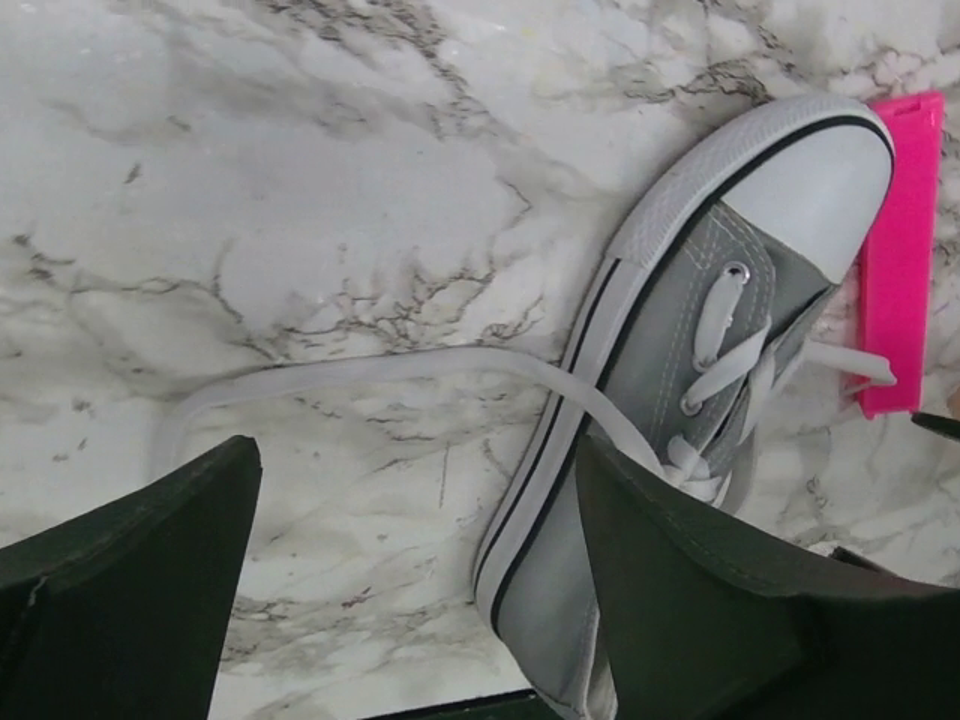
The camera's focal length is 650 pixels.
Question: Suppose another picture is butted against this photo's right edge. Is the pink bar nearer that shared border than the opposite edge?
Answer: yes

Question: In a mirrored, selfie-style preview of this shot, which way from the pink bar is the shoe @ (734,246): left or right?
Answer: right

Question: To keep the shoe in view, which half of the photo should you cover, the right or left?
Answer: left

